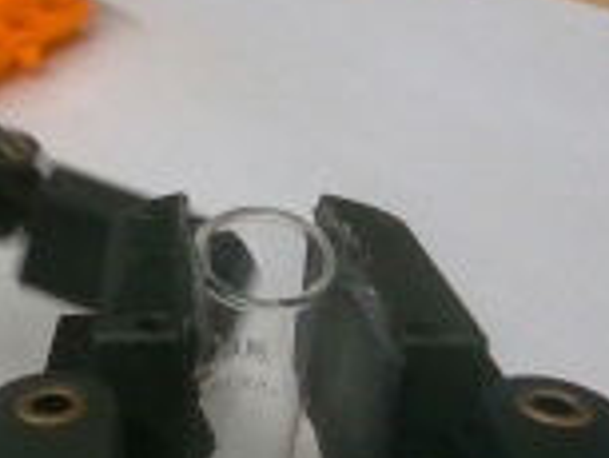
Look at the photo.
Which is closest to the camera between pixel (499, 424) and pixel (435, 45)? -> pixel (499, 424)
Pixel (543, 45) is further than pixel (483, 412) by how much? -> 36.0 cm
how far pixel (300, 41) from pixel (543, 45) -> 11.5 cm
Pixel (300, 41) is how far from the camera? -> 44.2 cm
I'm wondering how far pixel (483, 412) is from pixel (392, 149). -> 30.9 cm
